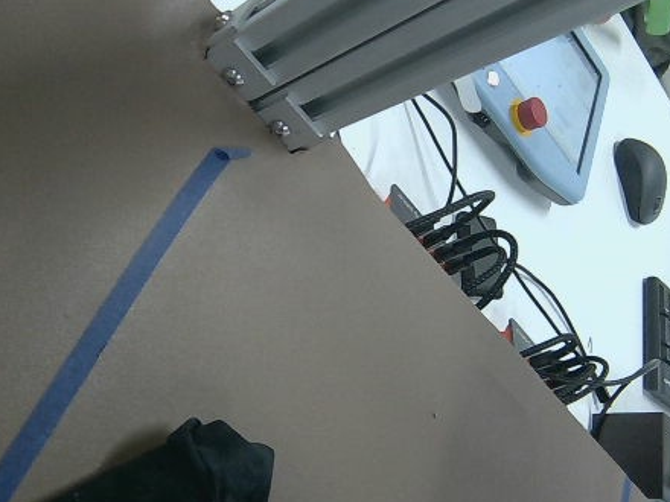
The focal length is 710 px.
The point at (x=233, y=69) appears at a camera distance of 31 cm.
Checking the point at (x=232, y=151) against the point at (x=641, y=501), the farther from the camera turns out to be the point at (x=641, y=501).
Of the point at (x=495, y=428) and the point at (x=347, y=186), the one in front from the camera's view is the point at (x=347, y=186).
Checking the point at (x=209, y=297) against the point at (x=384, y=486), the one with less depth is the point at (x=209, y=297).
